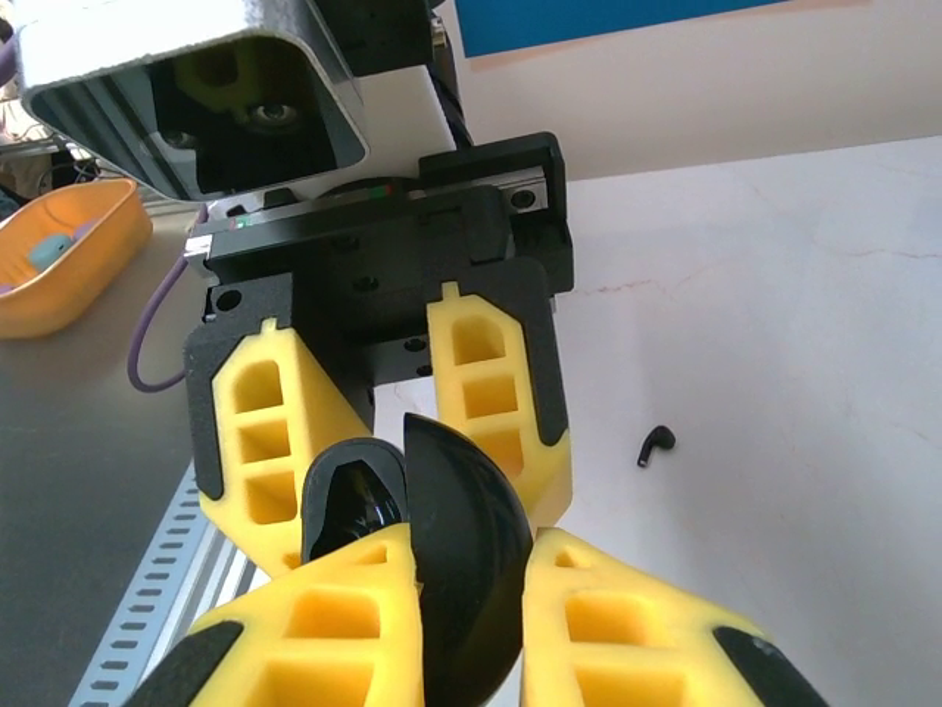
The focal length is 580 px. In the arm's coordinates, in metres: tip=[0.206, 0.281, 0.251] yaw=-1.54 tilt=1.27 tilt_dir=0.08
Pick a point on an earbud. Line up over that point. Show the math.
Earbud: at (658, 444)
Going straight down, the gripper lands at: (476, 561)
Offset right in the image ≈ 0.085 m
Offset up in the image ≈ 0.188 m
Image right, in the arm's axes = (cos(yaw), sin(yaw)) = (cos(-1.54), sin(-1.54)) = (0.031, -1.000)
Image up, in the arm's axes = (-sin(yaw), cos(yaw)) = (1.000, 0.031)
Move = offset right * image right + offset up * image up = 0.085 * (0.031, -1.000) + 0.188 * (1.000, 0.031) = (0.191, -0.079) m
Target = tip + move = (0.206, 0.281) + (0.191, -0.079) = (0.397, 0.202) m
Length of the move = sqrt(0.191^2 + (-0.079)^2) = 0.207 m
Lined up before the move (within 0.02 m)? 0.207 >= 0.02, so no
